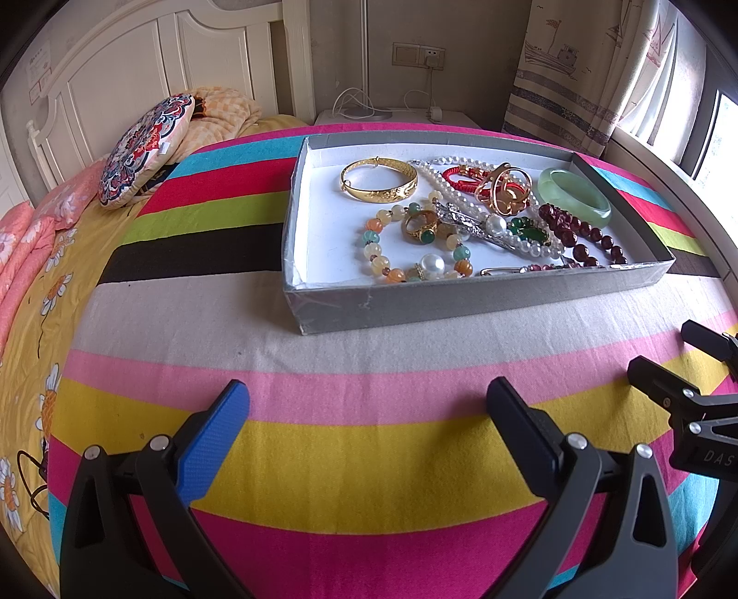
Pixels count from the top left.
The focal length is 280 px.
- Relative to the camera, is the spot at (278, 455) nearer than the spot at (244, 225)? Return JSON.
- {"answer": true}
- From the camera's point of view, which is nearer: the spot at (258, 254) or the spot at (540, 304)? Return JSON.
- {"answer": "spot at (540, 304)"}
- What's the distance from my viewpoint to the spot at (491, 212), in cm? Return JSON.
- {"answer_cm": 18.1}
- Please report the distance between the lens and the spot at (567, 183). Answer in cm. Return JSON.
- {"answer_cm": 20.2}
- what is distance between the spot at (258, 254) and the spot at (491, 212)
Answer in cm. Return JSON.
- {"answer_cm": 15.9}
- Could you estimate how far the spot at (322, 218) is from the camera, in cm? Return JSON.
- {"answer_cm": 17.4}
